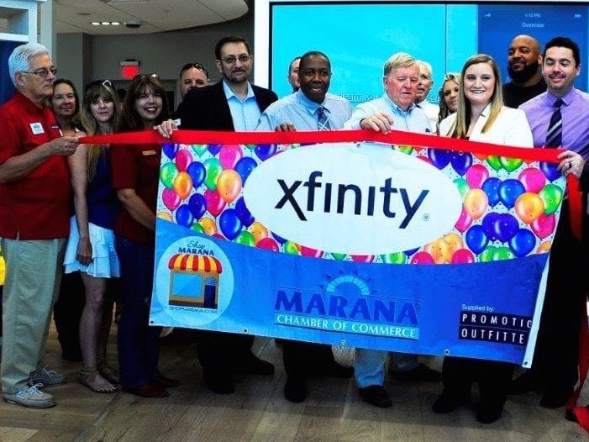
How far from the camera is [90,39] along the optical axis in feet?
51.6

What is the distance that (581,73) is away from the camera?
17.8ft

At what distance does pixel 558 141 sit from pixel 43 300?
2.34 m

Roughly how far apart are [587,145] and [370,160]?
103cm

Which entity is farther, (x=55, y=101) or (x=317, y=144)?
(x=55, y=101)

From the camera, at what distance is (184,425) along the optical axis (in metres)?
3.52

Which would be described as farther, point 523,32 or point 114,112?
point 523,32

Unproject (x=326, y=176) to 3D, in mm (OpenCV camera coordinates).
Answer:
(127, -179, 3448)

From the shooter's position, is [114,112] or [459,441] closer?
[459,441]

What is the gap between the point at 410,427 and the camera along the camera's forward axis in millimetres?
3504

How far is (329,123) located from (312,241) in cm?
87

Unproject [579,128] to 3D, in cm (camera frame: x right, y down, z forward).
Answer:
(124, -41, 375)

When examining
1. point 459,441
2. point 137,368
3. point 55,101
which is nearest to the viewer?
point 459,441

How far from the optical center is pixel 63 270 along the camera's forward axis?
4.31 m

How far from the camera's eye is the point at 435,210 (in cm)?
336

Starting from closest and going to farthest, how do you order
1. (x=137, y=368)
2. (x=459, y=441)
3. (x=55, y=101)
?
(x=459, y=441) < (x=137, y=368) < (x=55, y=101)

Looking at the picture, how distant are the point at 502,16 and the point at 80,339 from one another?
10.7 ft

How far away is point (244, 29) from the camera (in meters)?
15.0

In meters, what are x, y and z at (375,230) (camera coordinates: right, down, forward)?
(0.32, 0.04, 3.41)

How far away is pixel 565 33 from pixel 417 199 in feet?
8.66

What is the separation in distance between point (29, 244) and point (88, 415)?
76 cm

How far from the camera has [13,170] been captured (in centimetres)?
359

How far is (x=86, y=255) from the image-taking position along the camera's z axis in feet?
12.7
